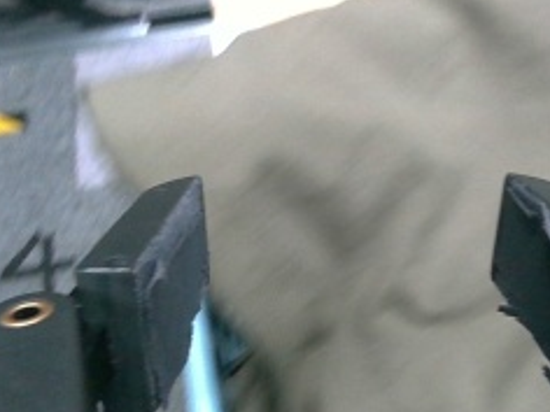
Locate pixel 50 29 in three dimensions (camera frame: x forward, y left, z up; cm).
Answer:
(127.4, 53.3, 42.1)

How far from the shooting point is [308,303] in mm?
248

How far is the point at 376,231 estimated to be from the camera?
0.853 feet

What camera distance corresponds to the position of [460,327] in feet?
0.769

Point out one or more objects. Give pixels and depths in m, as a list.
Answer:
- cloth (476, 171): 0.271 m

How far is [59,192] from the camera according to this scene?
1.050 m

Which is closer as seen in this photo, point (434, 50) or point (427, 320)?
point (427, 320)

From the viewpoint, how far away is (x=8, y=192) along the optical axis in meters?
1.057

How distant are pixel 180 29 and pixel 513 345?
3.897ft

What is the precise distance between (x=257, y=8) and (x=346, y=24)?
63 mm

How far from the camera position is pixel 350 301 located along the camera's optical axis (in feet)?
0.809

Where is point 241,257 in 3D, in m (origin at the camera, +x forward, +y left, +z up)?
(0.259, 0.017, -0.026)

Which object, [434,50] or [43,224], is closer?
[434,50]

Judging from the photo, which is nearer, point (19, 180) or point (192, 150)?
point (192, 150)

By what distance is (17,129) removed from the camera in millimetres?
1131

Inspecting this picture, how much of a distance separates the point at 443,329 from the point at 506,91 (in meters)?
0.151

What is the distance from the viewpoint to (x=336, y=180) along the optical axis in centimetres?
27.4

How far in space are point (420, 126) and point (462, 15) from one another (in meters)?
0.102
